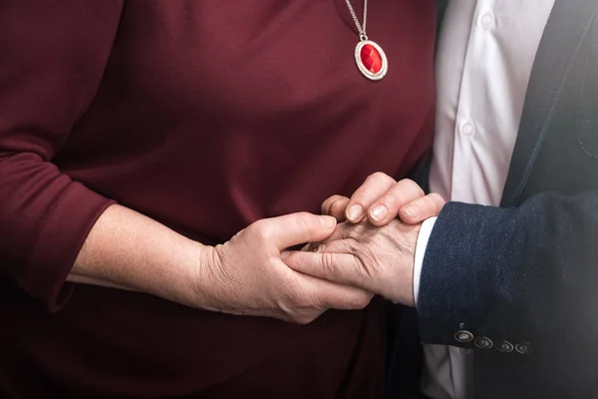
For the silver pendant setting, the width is 2.7 cm.
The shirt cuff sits 82.3 cm from the camera.
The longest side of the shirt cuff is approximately 7.4 cm.
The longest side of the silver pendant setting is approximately 3.9 cm.
